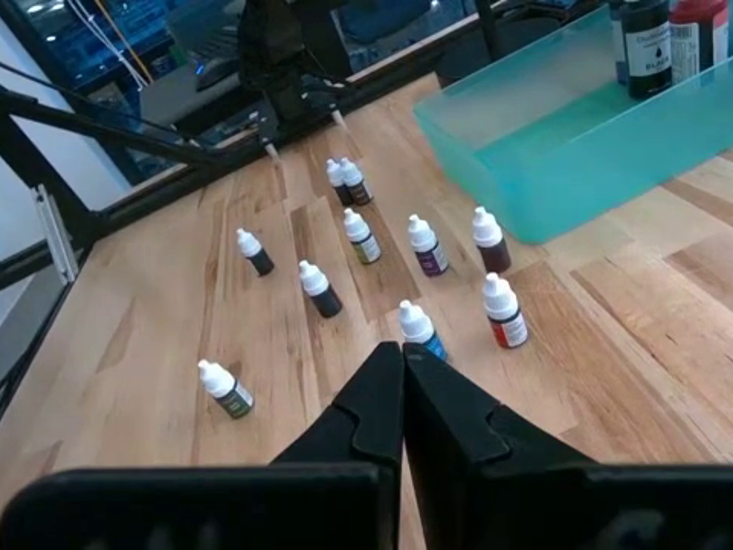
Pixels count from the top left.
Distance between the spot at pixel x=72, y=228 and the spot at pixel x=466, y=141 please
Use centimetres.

~60.1 centimetres

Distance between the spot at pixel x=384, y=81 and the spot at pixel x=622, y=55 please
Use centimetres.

~37.7 centimetres

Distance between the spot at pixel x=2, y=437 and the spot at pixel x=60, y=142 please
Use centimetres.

~246.3 centimetres

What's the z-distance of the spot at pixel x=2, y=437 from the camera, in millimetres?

~434 millimetres

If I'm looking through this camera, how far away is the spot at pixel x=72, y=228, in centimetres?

~73.4 centimetres

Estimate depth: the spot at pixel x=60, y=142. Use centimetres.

~242.6 centimetres

